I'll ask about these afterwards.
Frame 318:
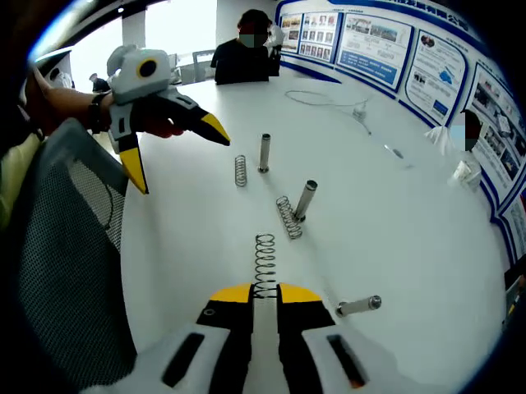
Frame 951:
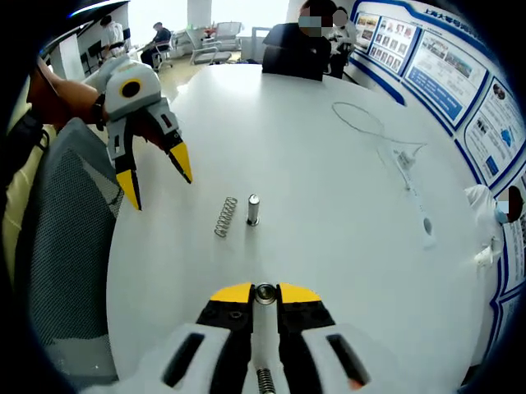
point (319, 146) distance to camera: 31.2 cm
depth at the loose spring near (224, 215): 22.2 cm
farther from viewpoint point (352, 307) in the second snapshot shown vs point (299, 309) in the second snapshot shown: point (352, 307) in the second snapshot shown
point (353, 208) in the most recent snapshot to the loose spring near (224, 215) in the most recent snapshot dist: 19.5 cm
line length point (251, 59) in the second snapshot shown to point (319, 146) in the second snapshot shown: 113.8 cm
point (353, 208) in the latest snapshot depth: 25.1 cm
